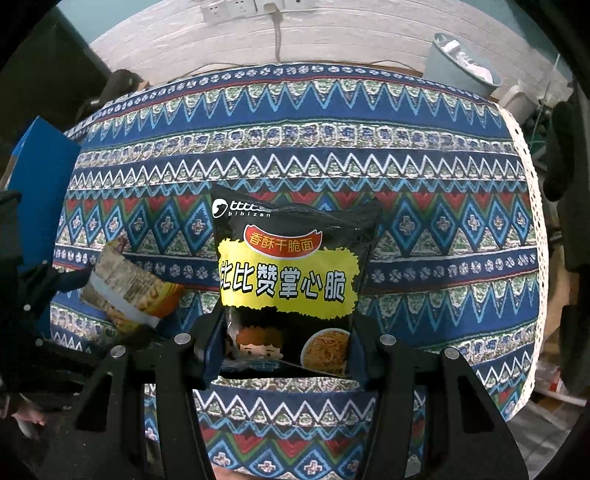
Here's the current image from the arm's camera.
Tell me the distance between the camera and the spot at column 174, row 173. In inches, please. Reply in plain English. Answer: 7.9 inches, roughly.
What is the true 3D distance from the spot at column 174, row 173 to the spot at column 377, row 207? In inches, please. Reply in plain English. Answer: ~7.4 inches
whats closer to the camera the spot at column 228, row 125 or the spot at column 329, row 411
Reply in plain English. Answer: The nearer one is the spot at column 329, row 411.
